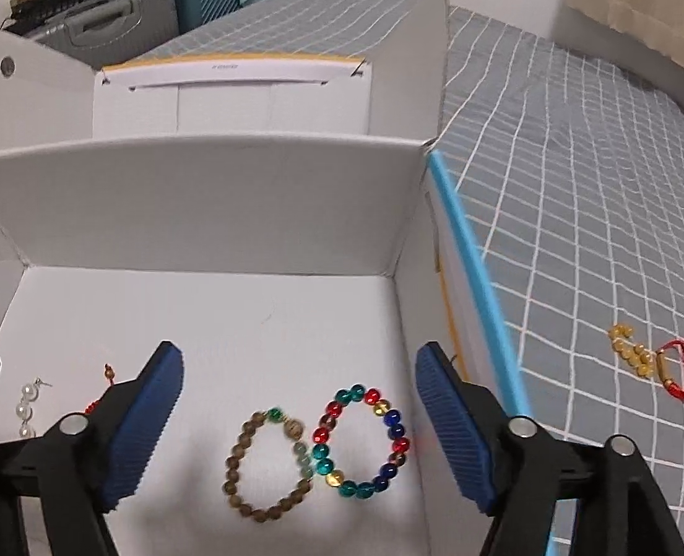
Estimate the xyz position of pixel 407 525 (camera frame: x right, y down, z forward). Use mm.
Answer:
(41, 142, 184)

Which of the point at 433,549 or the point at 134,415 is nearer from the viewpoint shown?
the point at 134,415

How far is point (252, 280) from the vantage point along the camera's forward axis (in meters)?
0.280

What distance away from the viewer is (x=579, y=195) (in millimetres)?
429

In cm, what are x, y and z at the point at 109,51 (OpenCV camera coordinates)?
(-50.0, -49.4, 60.9)

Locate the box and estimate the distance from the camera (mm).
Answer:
[195,214], 233 mm

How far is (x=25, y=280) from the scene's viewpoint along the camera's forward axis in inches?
9.73

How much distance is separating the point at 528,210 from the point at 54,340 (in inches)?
18.43

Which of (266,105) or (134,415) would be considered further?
(266,105)

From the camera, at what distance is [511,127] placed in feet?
1.736

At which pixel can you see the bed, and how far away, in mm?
(603,195), 440 mm

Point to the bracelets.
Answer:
(675,369)

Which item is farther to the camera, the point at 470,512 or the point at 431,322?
the point at 431,322

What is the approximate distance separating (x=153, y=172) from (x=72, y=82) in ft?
0.848

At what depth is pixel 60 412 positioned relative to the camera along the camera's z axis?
0.192m

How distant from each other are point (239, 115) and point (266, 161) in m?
0.231

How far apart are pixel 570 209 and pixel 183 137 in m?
0.427

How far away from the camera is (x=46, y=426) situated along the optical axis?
18.3cm

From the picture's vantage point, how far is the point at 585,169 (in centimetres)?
48.2

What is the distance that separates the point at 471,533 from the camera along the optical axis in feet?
0.436
